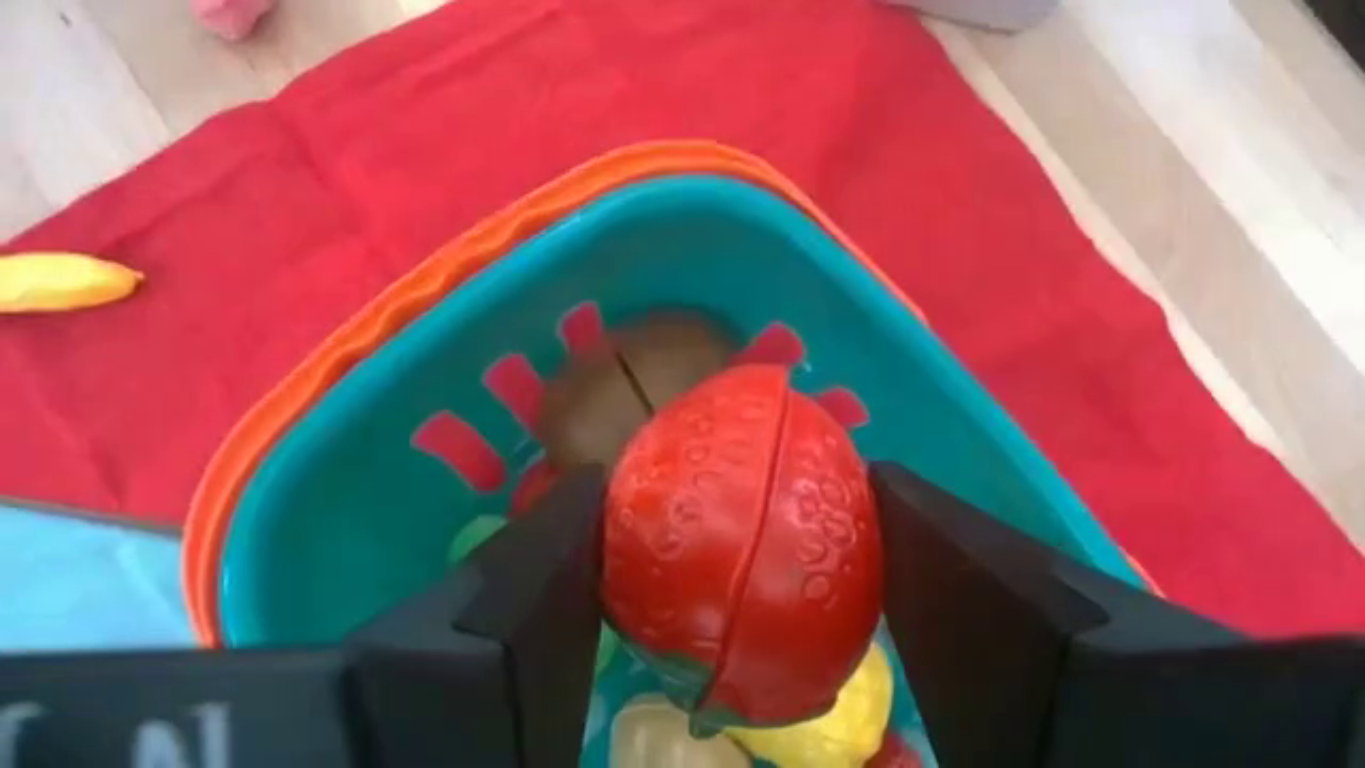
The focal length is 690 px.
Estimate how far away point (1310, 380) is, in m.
0.279
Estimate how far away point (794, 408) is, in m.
0.100
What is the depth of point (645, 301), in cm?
21.2
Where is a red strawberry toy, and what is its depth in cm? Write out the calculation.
Position in the image: (736, 536)
Endpoints: (638, 435), (860, 656)
Apparent size = sqrt((860 - 638)^2 + (656 - 435)^2) = 313 px
True size ≈ 4.1 cm
Distance = focal length * true size / apparent size = 690 * 4.1 / 313 = 9.0 cm
